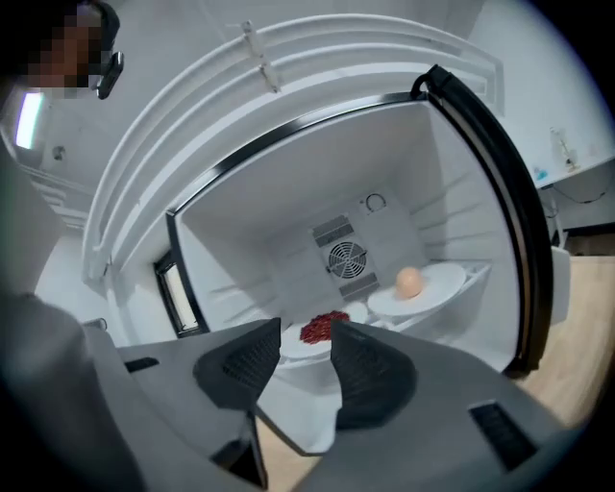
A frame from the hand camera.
So which is further, the spot at <186, 252> or the spot at <245, 280>? Reply in plain English. Checking the spot at <186, 252> against the spot at <245, 280>, the farther from the camera turns out to be the spot at <245, 280>.
Find the distance between the spot at <323, 277> and the camera. Reply in plain English. From the lens, the spot at <323, 277> is about 32.2 cm away.
Work out how far the spot at <400, 284> is from the camera's viewpoint. Reply in plain English. The distance from the camera to the spot at <400, 284> is 18.7 cm.
What is the depth value of the spot at <202, 232>? Reply in plain English. The spot at <202, 232> is at a depth of 17.5 cm.
Need depth of the spot at <215, 268> from the camera. Reply in plain English. The camera is separated from the spot at <215, 268> by 17.9 cm.
camera to the spot at <270, 307> distance pls
Reply in plain English. Along the camera's viewing axis, the spot at <270, 307> is 26.4 cm out.
Not the pixel distance, the real one: how far is the spot at <245, 280> from the spot at <202, 232>? Reply in plain English. The spot at <202, 232> lies at a distance from the spot at <245, 280> of about 10.3 cm.
